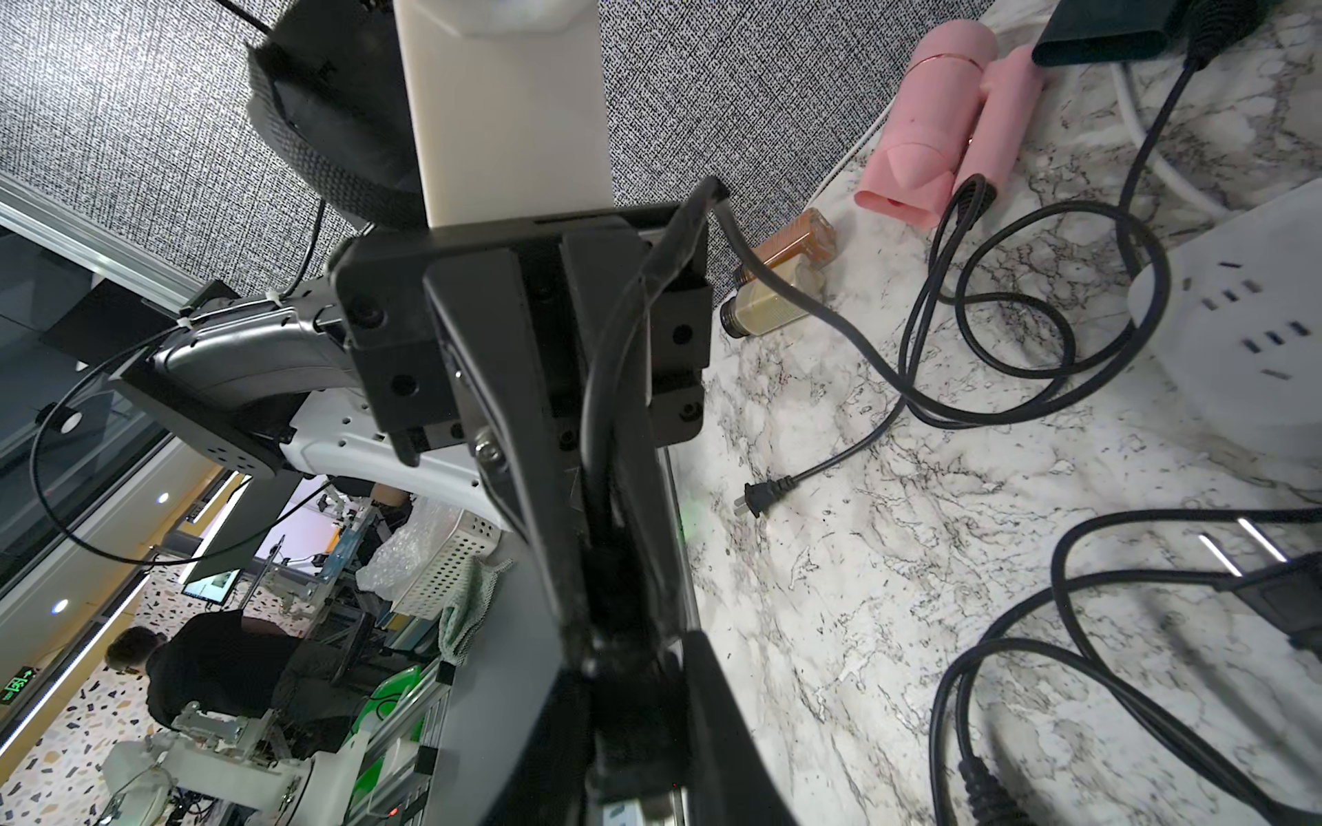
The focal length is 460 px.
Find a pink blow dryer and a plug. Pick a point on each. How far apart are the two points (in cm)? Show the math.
Pink blow dryer: at (966, 93), depth ≈ 37.0 cm
Plug: at (768, 491), depth ≈ 38.9 cm
Difference across the image ≈ 33.8 cm
Depth difference = 38.9 - 37.0 = 1.9 cm
Distance = √(difference across the image² + depth difference²) = √(33.8² + 1.9²) = 33.9 cm
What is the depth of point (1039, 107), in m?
0.363
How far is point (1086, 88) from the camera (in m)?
0.337
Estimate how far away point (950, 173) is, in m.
0.368
